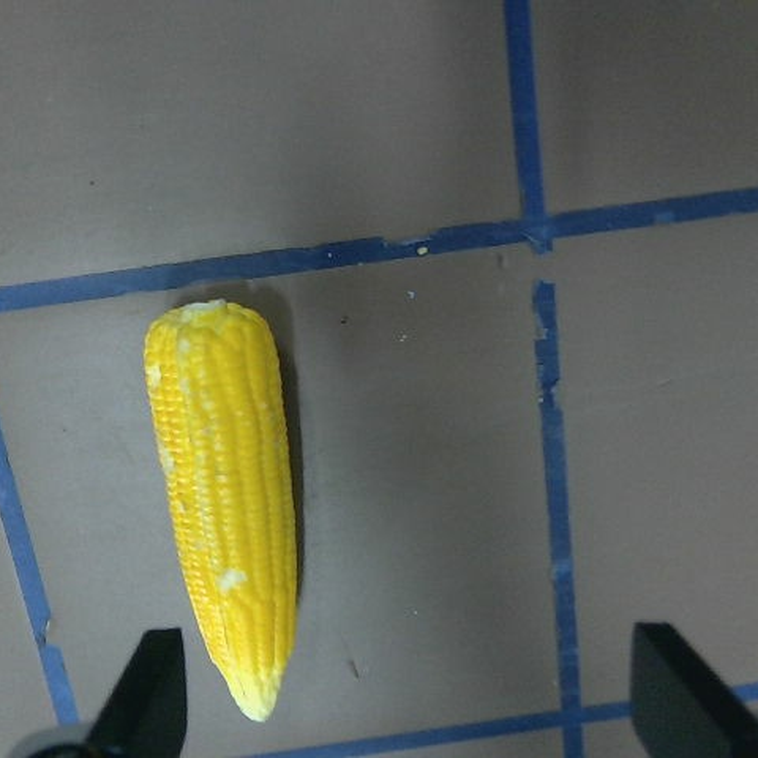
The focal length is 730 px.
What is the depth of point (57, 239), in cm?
28.9
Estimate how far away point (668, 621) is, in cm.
34.9
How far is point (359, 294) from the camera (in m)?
0.30
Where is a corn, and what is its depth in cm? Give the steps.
Location: (212, 378)
Edge pixels: (172, 520), (292, 503)
Span in the image = √((292 − 172)² + (520 − 503)²) = 121 px
Real span ≈ 4.7 cm
Depth = focal length × real span / span in the image = 730 × 4.7 / 121 = 28.4 cm
